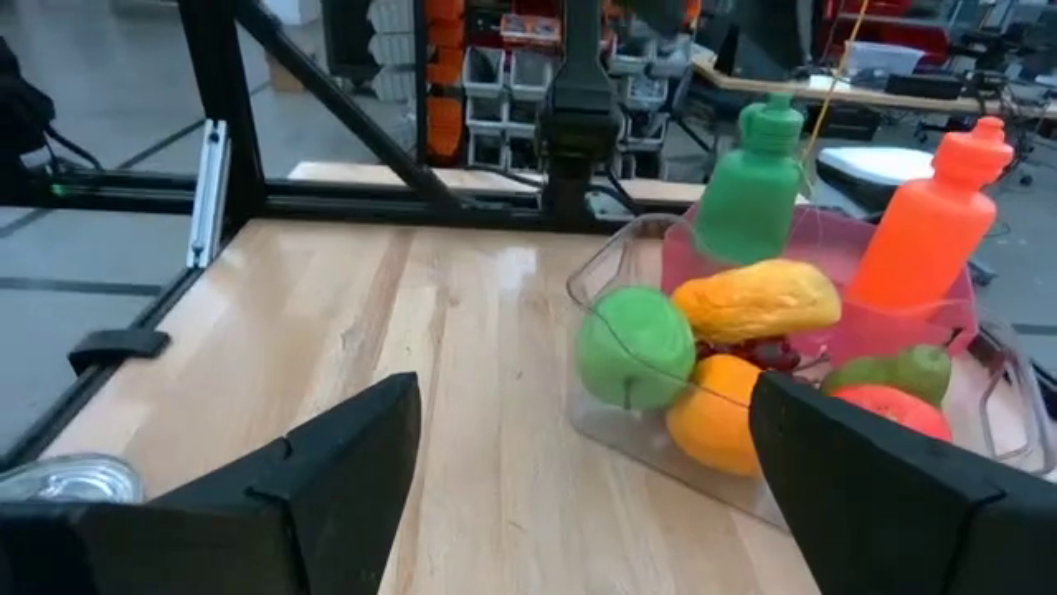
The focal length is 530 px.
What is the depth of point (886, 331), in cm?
42.6
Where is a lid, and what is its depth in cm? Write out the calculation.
Location: (975, 154)
Edge pixels: (962, 132), (985, 183)
Size in pixels = √((985 - 962)² + (183 - 132)²) = 56 px
Actual size ≈ 4.5 cm
Depth = focal length × actual size / size in pixels = 530 × 4.5 / 56 = 42.6 cm
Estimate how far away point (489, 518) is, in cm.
31.1
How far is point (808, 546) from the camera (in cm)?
8.6
